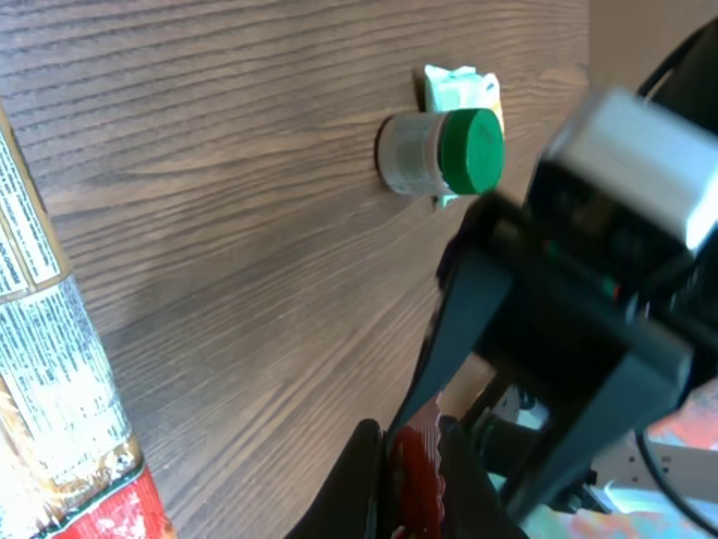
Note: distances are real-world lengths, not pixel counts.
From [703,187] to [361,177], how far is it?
0.976ft

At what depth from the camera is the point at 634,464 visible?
398 millimetres

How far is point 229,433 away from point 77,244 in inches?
5.85

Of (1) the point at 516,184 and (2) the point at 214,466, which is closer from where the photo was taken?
(2) the point at 214,466

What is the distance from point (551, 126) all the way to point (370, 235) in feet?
1.466

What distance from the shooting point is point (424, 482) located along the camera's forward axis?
0.227 ft

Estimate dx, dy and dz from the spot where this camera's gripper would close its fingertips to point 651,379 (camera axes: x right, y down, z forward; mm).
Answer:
(84, 0, 48)

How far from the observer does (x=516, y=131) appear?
0.607m

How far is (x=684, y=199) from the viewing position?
10.4 centimetres

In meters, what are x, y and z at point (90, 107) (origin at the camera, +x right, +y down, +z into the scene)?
(-0.124, -0.075, 0.234)

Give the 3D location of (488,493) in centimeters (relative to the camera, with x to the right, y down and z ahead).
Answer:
(1.7, 3.0, 6.3)

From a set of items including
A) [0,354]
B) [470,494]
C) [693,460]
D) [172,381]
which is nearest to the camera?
[470,494]

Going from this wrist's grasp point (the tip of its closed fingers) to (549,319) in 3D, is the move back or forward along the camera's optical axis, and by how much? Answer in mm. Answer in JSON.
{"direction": "forward", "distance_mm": 75}

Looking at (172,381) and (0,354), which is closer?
(0,354)

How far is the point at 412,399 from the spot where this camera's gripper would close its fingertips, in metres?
0.059

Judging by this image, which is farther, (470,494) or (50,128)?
(50,128)

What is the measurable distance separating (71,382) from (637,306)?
0.225 m

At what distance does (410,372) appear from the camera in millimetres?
475

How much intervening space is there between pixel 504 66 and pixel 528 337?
0.469 m

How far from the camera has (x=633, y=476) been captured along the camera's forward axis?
394mm

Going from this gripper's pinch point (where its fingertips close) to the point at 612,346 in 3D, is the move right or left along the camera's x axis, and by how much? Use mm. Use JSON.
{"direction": "right", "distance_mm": 78}

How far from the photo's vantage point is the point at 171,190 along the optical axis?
268 millimetres

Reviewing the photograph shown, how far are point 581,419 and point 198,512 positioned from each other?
0.253 m

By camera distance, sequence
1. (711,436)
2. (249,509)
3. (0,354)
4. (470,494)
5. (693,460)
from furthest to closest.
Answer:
(711,436) → (693,460) → (249,509) → (0,354) → (470,494)

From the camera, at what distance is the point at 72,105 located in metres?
0.229

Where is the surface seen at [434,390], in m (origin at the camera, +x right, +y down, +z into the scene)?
(0.024, 0.038, 0.153)

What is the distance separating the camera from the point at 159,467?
0.922 ft
